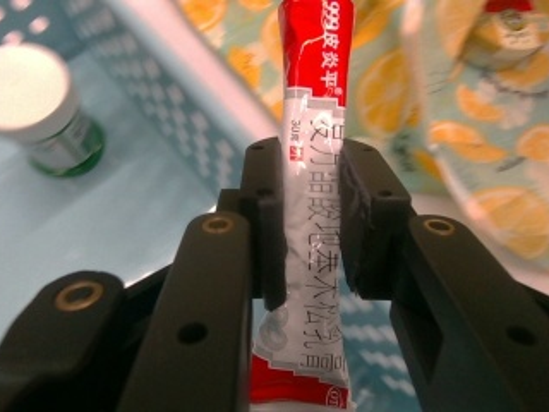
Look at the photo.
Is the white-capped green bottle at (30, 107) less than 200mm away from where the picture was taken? Yes.
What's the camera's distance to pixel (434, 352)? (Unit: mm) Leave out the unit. 70
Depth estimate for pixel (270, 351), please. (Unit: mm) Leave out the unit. 97
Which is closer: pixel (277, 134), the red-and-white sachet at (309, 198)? red-and-white sachet at (309, 198)
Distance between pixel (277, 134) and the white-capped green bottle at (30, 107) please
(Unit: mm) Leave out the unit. 122
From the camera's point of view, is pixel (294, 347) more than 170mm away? No.
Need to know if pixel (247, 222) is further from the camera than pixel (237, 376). Yes.
